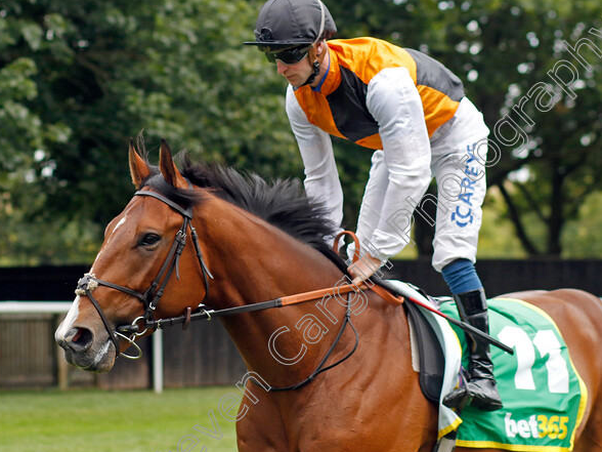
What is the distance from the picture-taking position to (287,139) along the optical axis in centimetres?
2218

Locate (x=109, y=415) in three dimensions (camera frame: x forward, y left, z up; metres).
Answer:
(18.02, 2.06, -2.03)

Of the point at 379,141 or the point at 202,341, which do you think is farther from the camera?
the point at 202,341

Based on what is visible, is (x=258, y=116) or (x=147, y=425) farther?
(x=258, y=116)

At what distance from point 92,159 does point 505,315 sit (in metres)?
15.7

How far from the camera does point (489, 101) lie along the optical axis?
97.5 ft

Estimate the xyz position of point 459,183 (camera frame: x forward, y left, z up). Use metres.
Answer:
(6.72, -0.63, 0.17)

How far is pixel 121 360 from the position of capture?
74.4 ft

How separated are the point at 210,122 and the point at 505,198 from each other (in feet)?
59.6

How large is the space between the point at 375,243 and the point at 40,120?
48.1 ft

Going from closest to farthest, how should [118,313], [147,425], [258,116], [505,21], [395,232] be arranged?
[118,313] → [395,232] → [147,425] → [258,116] → [505,21]

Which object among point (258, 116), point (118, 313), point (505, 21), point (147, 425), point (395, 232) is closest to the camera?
point (118, 313)

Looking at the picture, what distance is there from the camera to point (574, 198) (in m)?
41.9

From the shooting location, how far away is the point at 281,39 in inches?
231

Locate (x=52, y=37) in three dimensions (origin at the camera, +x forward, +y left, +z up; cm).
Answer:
(2057, 303, 230)

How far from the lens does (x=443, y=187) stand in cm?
671

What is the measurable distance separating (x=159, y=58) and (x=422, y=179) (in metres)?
15.3

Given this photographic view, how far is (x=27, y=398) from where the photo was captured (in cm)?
2076

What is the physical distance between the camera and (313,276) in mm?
6050

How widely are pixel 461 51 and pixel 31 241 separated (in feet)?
59.8

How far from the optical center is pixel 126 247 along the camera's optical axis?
5.17m

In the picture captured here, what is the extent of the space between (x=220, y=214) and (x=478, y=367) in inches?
53.3
